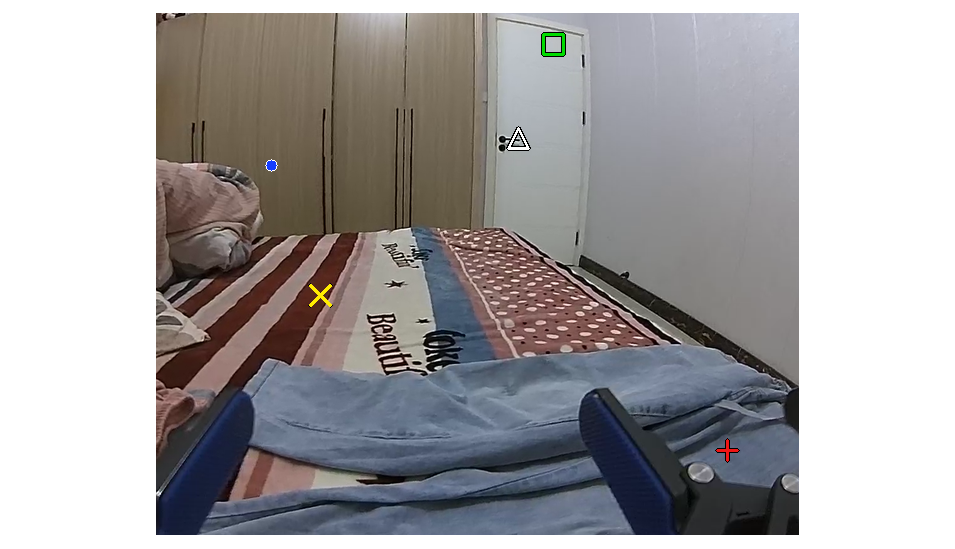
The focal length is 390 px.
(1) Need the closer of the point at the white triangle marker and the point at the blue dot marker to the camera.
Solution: the point at the blue dot marker
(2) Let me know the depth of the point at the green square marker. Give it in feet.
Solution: around 8.7 feet
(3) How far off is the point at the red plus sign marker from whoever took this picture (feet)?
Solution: around 1.1 feet
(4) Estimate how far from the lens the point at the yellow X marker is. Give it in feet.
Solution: around 2.5 feet
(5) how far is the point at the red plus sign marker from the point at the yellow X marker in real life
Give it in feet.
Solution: around 2.5 feet
